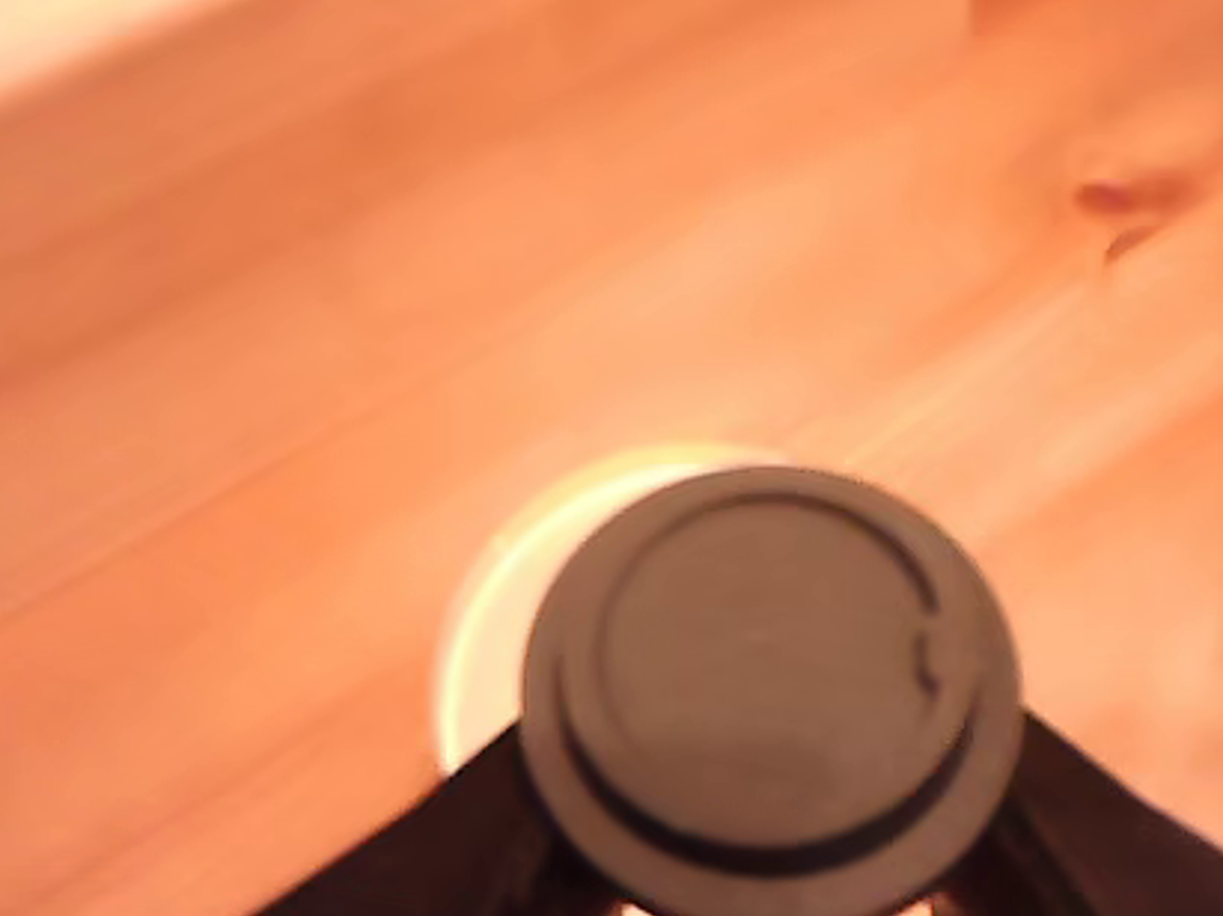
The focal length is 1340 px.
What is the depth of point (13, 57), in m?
0.270
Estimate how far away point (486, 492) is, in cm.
34.1
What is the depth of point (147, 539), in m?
0.345
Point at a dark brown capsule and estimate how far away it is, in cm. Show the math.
Location: (769, 682)
Edges: (594, 527), (941, 874)
Span in the image = sqrt((941 - 594)**2 + (874 - 527)**2) = 491 px
Actual span ~ 3.3 cm
Depth = focal length * actual span / span in the image = 1340 * 3.3 / 491 = 9.0 cm
